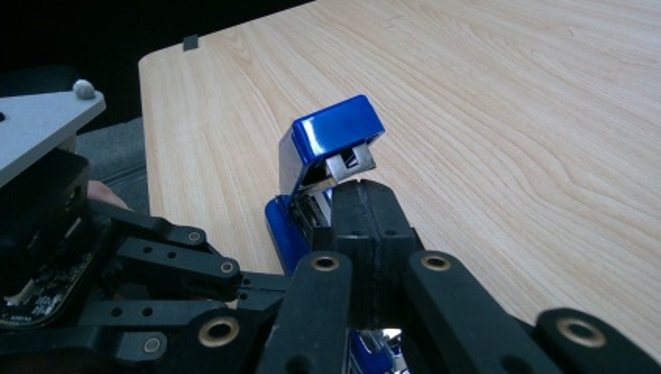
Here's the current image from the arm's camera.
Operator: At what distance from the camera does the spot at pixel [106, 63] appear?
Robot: The camera's distance to the spot at pixel [106, 63] comes out to 1.191 m.
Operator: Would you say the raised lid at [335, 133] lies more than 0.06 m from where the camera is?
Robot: yes
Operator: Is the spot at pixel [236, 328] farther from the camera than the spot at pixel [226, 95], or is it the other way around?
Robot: Between the spot at pixel [236, 328] and the spot at pixel [226, 95], the greater distance from the camera belongs to the spot at pixel [226, 95].
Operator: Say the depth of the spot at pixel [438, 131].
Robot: The spot at pixel [438, 131] appears at a camera distance of 0.257 m.
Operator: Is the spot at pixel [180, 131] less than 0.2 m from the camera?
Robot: no
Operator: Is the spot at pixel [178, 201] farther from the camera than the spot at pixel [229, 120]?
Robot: no
